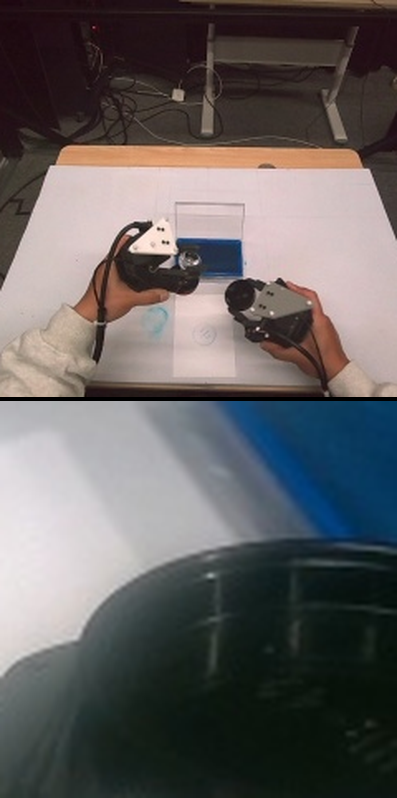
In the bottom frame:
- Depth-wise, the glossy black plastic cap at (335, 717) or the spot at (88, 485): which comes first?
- the glossy black plastic cap at (335, 717)
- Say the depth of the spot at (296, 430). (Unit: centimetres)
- 21.2 centimetres
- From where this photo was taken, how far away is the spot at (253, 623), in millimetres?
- 101 millimetres
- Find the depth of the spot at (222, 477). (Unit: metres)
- 0.213 metres
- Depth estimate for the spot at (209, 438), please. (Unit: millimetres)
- 215 millimetres
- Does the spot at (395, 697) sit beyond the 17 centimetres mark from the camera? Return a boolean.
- false
